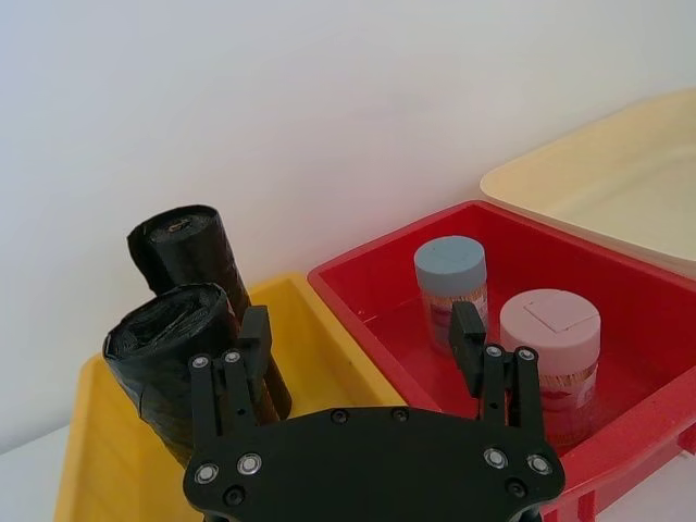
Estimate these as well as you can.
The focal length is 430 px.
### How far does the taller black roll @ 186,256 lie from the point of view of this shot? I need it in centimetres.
About 23.4 cm

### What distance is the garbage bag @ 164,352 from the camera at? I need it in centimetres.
About 14.4 cm

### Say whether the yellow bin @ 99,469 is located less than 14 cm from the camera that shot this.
No

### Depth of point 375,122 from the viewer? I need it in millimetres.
About 374 mm

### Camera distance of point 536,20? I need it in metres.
About 0.403 m

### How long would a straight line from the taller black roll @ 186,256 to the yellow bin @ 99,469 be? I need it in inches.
About 5.8 in

